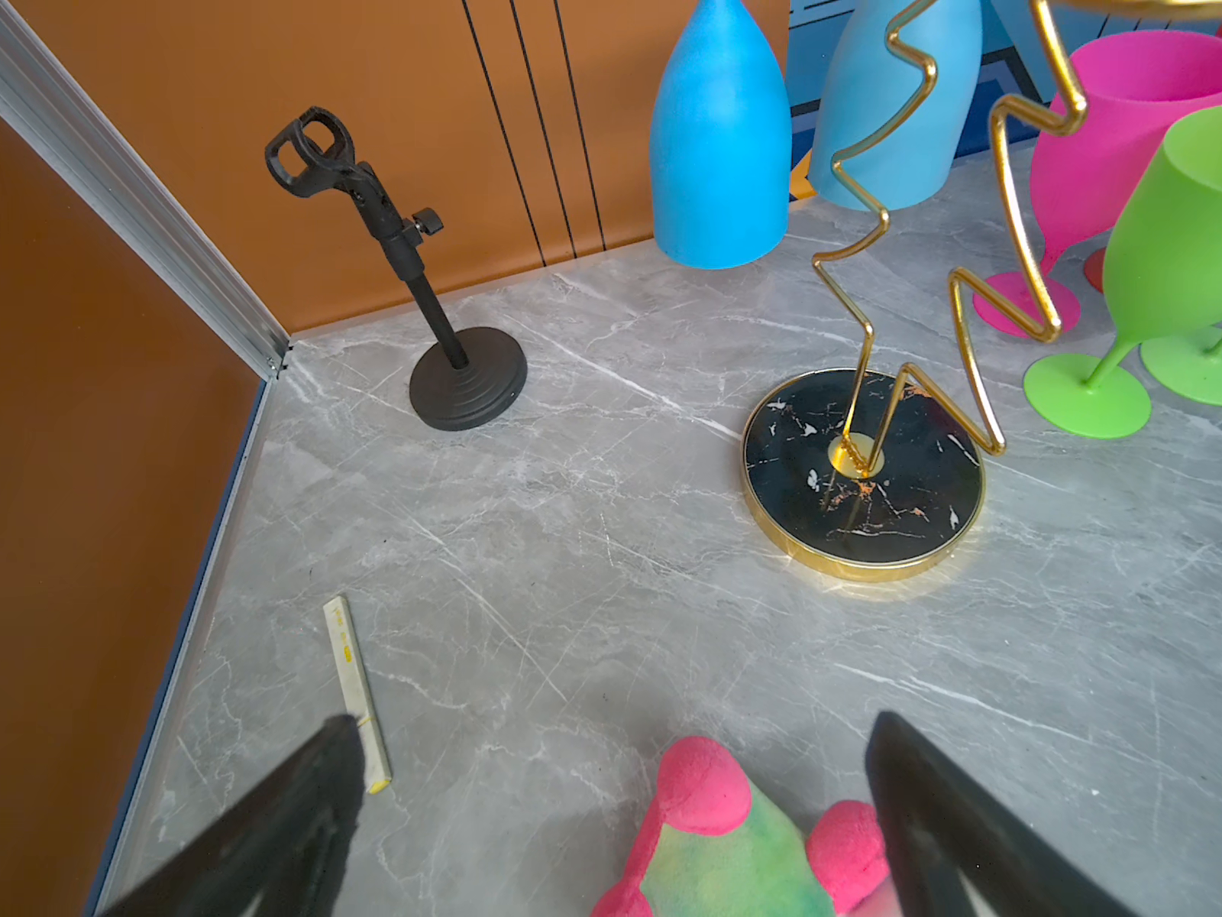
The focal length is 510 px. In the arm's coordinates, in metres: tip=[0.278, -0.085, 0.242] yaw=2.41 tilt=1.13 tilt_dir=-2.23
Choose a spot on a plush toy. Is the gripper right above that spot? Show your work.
Plush toy: pixel (723, 857)
Spot straight below the gripper: (669, 817)
Gap right in the picture ≈ 0.022 m
Gap up in the picture ≈ -0.013 m
Picture right, in the arm's axes = (cos(yaw), sin(yaw)) = (cos(2.41), sin(2.41)) = (-0.744, 0.668)
Picture up, in the arm's axes = (-sin(yaw), cos(yaw)) = (-0.668, -0.744)
Move = gap right * picture right + gap up * picture up = 0.022 * (-0.744, 0.668) + (-0.013) * (-0.668, -0.744) = (-0.008, 0.024) m
Goal = tip + move = (0.278, -0.085) + (-0.008, 0.024) = (0.270, -0.061) m
Distance to move = sqrt((-0.008)^2 + 0.024^2) = 0.025 m
Lined up (within 0.02 m)? 0.025 >= 0.02, so no
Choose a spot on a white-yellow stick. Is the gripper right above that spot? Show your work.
White-yellow stick: pixel (337, 613)
Spot straight below the gripper: (669, 817)
Gap right in the picture ≈ -0.235 m
Gap up in the picture ≈ 0.125 m
Picture right, in the arm's axes = (cos(yaw), sin(yaw)) = (cos(2.41), sin(2.41)) = (-0.744, 0.668)
Picture up, in the arm's axes = (-sin(yaw), cos(yaw)) = (-0.668, -0.744)
Move = gap right * picture right + gap up * picture up = -0.235 * (-0.744, 0.668) + 0.125 * (-0.668, -0.744) = (0.091, -0.250) m
Goal = tip + move = (0.278, -0.085) + (0.091, -0.250) = (0.369, -0.335) m
Distance to move = sqrt(0.091^2 + (-0.250)^2) = 0.266 m
Lined up (within 0.02 m)? 0.266 >= 0.02, so no
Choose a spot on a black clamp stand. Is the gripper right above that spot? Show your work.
Black clamp stand: pixel (469, 377)
Spot straight below the gripper: (669, 817)
Gap right in the picture ≈ -0.160 m
Gap up in the picture ≈ 0.316 m
Picture right, in the arm's axes = (cos(yaw), sin(yaw)) = (cos(2.41), sin(2.41)) = (-0.744, 0.668)
Picture up, in the arm's axes = (-sin(yaw), cos(yaw)) = (-0.668, -0.744)
Move = gap right * picture right + gap up * picture up = -0.160 * (-0.744, 0.668) + 0.316 * (-0.668, -0.744) = (-0.092, -0.342) m
Goal = tip + move = (0.278, -0.085) + (-0.092, -0.342) = (0.186, -0.427) m
Distance to move = sqrt((-0.092)^2 + (-0.342)^2) = 0.354 m
Lined up (within 0.02 m)? 0.354 >= 0.02, so no
